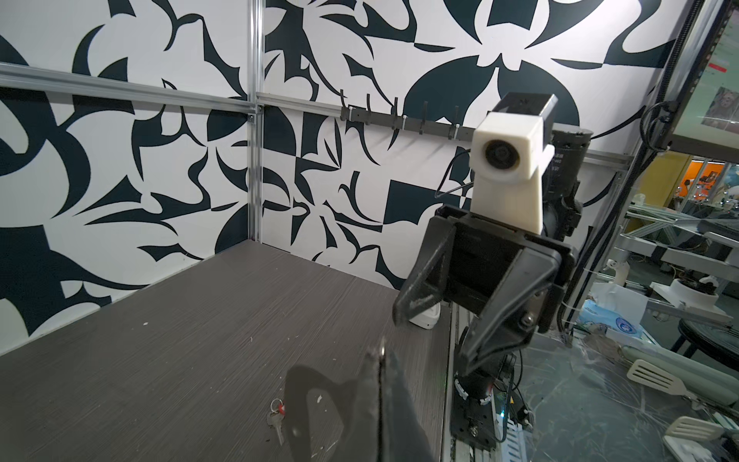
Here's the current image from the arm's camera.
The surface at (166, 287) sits 63 centimetres from the camera.
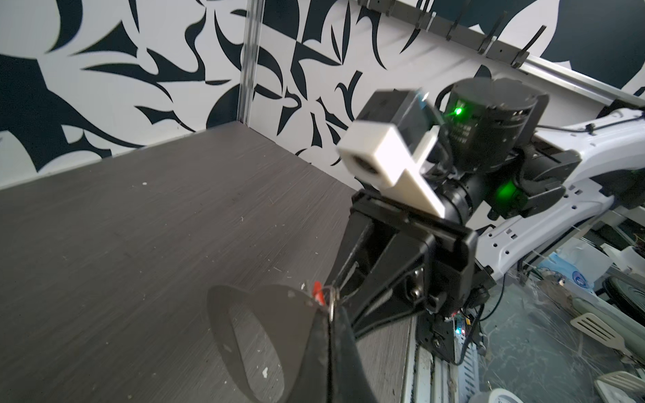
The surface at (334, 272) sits 16 centimetres from the camera.
